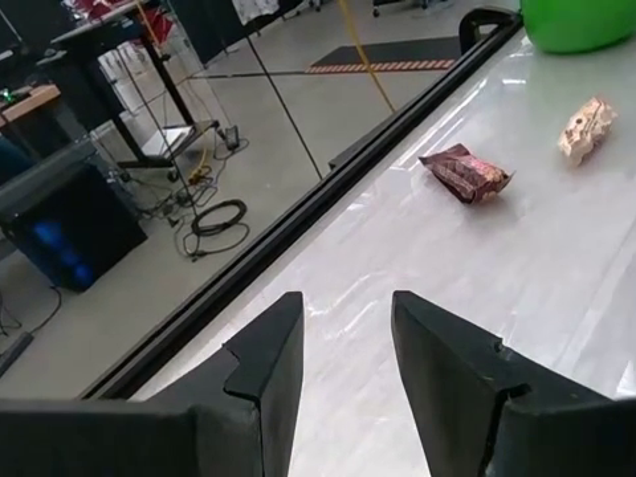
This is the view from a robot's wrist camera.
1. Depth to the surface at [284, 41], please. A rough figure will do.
About 4.6 m
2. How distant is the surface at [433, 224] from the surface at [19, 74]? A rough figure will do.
About 2.7 m
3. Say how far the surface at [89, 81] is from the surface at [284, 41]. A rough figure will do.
About 2.6 m
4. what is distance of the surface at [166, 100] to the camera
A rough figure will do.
About 3.5 m
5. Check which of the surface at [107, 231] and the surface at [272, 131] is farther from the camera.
The surface at [272, 131]
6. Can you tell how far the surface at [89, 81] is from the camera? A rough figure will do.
About 2.5 m
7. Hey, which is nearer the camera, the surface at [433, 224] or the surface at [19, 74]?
The surface at [433, 224]
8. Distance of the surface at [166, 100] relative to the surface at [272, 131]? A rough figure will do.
About 1.2 m
